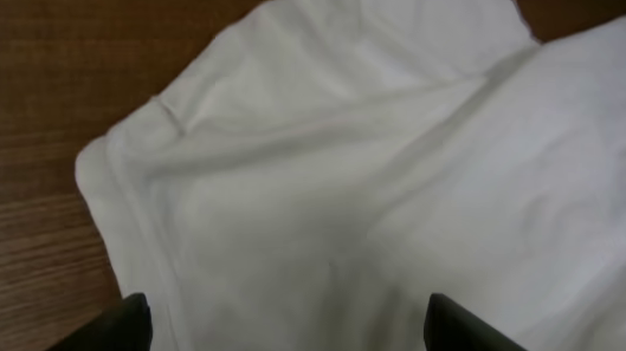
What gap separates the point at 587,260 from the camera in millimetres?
252

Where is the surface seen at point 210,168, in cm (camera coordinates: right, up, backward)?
(-4.4, 0.3, -16.3)

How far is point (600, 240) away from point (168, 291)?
27.5 centimetres

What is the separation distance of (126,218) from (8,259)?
0.04 meters

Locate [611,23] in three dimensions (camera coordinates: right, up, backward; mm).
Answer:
(276, 141, -369)

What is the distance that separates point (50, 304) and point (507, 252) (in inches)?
8.76

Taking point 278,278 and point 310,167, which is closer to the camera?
point 278,278

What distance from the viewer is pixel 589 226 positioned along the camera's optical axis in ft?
0.87

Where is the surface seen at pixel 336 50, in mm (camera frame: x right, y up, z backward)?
(13, 70, -214)

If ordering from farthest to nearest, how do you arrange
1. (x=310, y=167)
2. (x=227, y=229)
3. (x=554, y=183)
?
(x=554, y=183) > (x=310, y=167) > (x=227, y=229)

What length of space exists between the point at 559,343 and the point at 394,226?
0.395ft

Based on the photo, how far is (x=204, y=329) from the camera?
0.470 ft

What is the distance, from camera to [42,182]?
0.439 feet

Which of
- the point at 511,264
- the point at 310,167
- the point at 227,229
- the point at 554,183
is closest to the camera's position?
the point at 227,229

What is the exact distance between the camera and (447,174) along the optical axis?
222 mm

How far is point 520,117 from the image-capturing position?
0.27m

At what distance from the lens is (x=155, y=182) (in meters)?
0.15

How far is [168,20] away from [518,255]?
0.23 m

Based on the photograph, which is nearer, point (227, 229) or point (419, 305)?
point (227, 229)

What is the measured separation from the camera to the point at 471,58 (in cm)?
26.5

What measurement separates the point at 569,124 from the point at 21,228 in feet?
1.11

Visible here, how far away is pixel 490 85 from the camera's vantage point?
26.5 cm

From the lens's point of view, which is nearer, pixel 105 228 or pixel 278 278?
pixel 105 228
